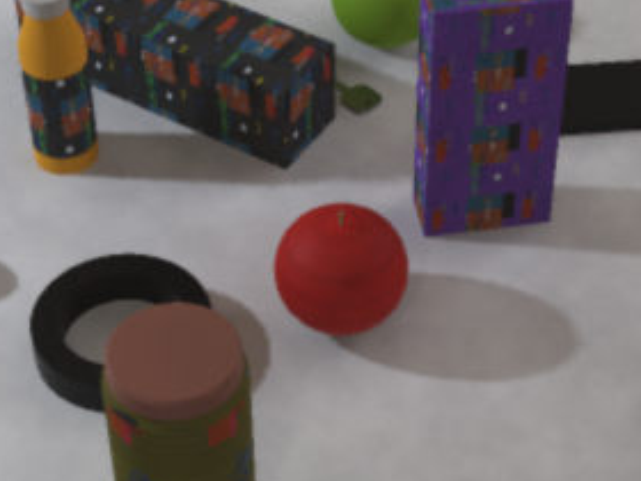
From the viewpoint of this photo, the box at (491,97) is 4 feet away.
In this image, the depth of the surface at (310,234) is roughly 4 feet.
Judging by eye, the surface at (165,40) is 4 feet from the camera.
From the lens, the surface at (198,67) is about 4 feet away.
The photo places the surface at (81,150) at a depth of 4 feet.
